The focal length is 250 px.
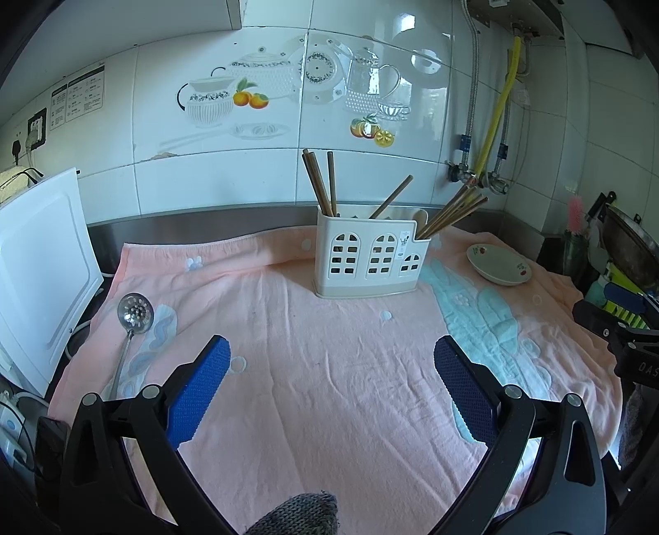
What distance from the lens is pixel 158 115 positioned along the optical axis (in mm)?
315

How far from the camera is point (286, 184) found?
0.466 m

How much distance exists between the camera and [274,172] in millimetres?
446

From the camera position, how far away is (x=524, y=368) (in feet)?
0.953

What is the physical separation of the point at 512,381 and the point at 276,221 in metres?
0.492

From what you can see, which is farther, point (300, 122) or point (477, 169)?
point (477, 169)

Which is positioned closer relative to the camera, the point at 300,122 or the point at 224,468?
the point at 224,468

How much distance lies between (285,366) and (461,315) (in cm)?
30.8

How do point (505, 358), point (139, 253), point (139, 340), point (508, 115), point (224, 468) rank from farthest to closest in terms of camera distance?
point (508, 115), point (139, 253), point (505, 358), point (139, 340), point (224, 468)

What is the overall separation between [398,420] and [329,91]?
52.4cm

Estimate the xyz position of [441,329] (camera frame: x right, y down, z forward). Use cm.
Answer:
(17.5, 10.1, 37.0)

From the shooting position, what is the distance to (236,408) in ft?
0.757

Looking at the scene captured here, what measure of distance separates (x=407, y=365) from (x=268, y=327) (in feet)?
0.653

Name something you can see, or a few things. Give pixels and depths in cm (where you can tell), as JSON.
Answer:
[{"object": "white cutting board", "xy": [37, 267]}, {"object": "white utensil caddy", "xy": [365, 260], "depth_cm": 39.4}, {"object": "metal slotted ladle", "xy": [132, 324], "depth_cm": 28.5}, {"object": "pink towel", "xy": [321, 370], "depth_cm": 29.4}]

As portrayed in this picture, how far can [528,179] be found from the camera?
0.558m

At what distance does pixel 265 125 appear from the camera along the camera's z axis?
394mm

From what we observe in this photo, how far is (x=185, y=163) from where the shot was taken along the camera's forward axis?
15.08 inches

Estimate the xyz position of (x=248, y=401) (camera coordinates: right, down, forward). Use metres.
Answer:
(-0.093, 0.150, 0.242)
